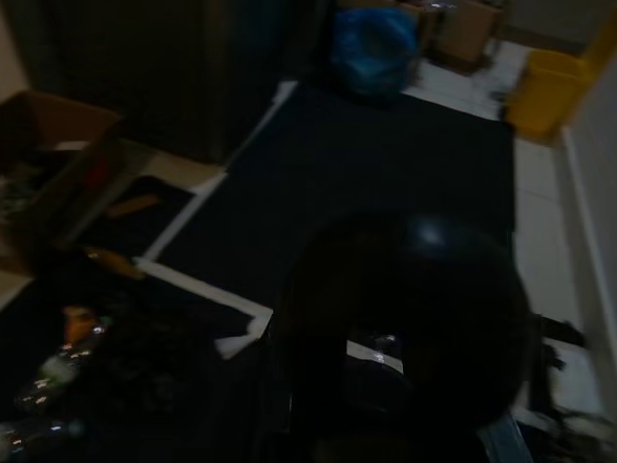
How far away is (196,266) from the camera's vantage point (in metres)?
1.052

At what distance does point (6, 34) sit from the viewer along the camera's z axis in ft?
3.526

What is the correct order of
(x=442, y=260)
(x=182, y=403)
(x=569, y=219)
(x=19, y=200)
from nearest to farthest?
(x=442, y=260) < (x=182, y=403) < (x=19, y=200) < (x=569, y=219)

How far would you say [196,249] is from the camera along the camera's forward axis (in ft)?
3.570

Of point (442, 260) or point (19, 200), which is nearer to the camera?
point (442, 260)

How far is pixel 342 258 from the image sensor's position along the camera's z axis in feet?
0.335

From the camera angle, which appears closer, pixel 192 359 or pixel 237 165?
pixel 192 359

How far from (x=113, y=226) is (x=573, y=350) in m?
1.170

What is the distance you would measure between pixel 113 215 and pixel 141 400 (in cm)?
52.8

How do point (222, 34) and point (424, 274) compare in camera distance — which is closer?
point (424, 274)

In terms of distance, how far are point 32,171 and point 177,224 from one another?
15.88 inches

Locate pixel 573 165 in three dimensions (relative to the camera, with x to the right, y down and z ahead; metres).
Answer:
(0.888, -0.222, 1.420)

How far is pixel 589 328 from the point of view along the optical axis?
3.375 ft

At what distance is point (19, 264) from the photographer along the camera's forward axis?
93.3 centimetres

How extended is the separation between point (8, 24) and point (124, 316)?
82.0 cm

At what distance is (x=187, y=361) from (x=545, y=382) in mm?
777

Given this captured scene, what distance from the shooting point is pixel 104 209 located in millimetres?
1143

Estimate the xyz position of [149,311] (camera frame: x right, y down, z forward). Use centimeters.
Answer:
(-32.7, 16.4, 87.6)

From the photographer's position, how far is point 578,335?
3.423 ft

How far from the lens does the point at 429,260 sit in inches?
3.75

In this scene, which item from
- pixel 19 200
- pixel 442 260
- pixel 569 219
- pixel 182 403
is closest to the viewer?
pixel 442 260

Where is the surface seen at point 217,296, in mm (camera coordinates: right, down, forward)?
(-214, 153, 1002)

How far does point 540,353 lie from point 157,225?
0.982m
